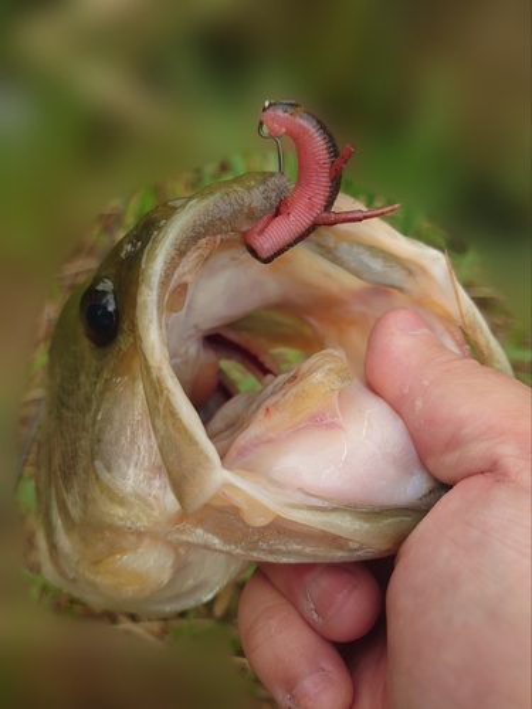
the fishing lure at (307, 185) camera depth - 228 mm
